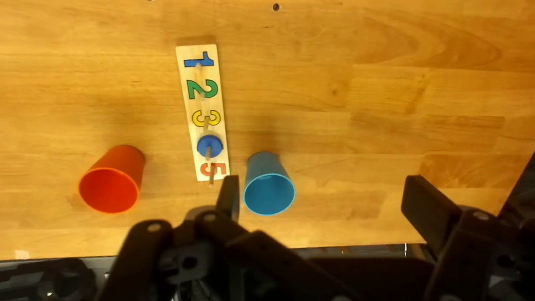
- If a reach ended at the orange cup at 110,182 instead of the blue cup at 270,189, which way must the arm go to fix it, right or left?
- right
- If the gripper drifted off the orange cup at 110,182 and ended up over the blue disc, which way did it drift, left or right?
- right
